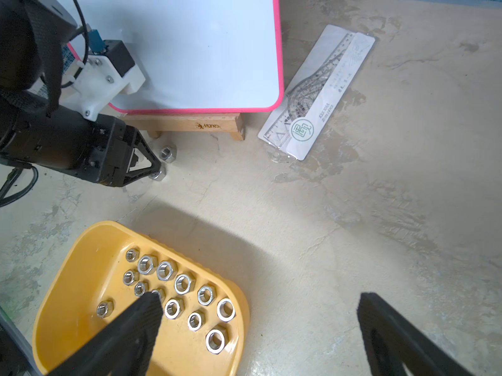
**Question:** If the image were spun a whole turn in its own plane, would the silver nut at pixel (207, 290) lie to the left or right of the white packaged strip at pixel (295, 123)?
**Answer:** left

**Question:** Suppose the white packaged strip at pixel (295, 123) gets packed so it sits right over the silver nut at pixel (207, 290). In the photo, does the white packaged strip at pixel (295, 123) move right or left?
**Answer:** left

